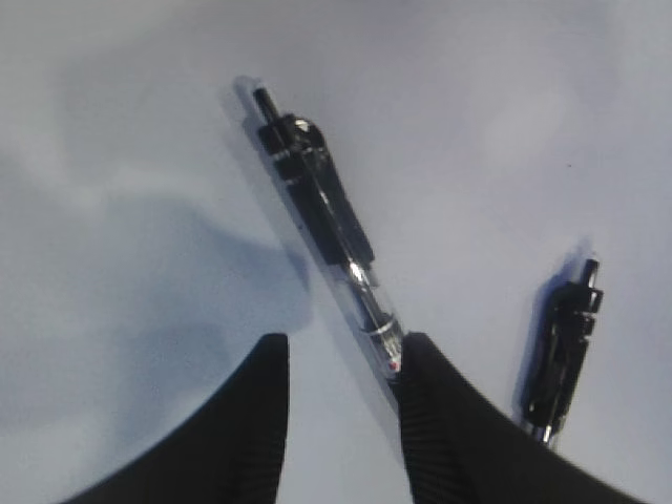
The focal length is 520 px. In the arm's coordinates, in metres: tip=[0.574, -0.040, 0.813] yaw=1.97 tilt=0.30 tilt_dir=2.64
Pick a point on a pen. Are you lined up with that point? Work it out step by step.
Pen: at (568, 320)
Going straight down, the gripper lands at: (315, 317)
Gap right in the picture ≈ 0.084 m
Gap up in the picture ≈ -0.005 m
Picture right, in the arm's axes = (cos(yaw), sin(yaw)) = (cos(1.97), sin(1.97)) = (-0.389, 0.921)
Picture up, in the arm's axes = (-sin(yaw), cos(yaw)) = (-0.921, -0.389)
Move = gap right × picture right + gap up × picture up = 0.084 × (-0.389, 0.921) + (-0.005) × (-0.921, -0.389) = (-0.028, 0.079) m
New position = tip + move = (0.574, -0.040) + (-0.028, 0.079) = (0.546, 0.039) m
Distance to move = √((-0.028)² + 0.079²) = 0.084 m
Lined up (within 0.02 m)? 0.084 ≥ 0.02, so no
